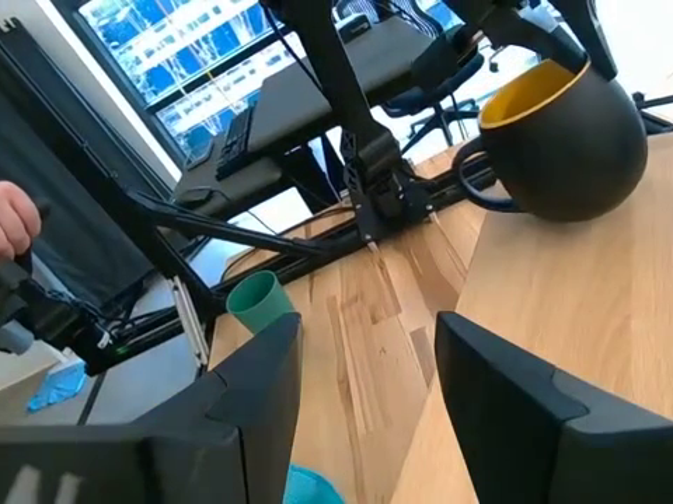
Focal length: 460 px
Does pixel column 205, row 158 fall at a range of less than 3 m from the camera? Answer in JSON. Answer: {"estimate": true}
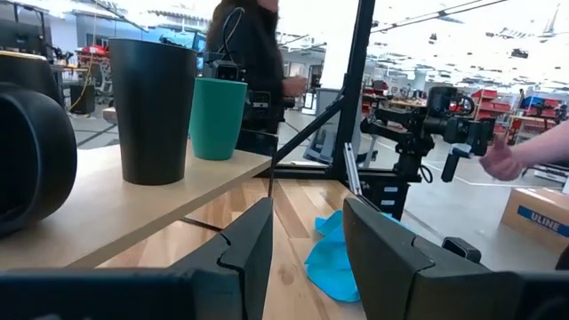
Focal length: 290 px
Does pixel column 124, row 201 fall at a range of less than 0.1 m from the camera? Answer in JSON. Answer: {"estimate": false}
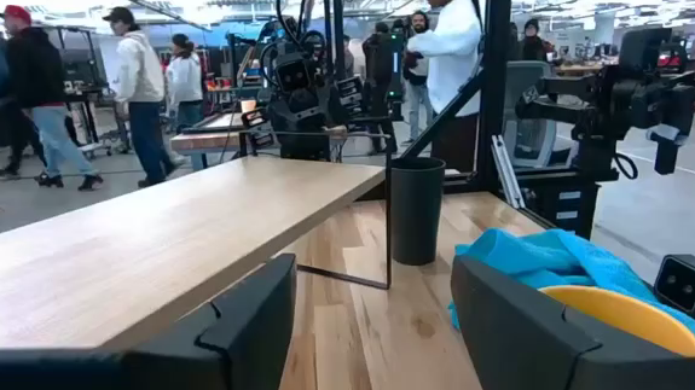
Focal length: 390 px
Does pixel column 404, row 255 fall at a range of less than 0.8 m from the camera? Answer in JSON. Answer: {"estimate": true}
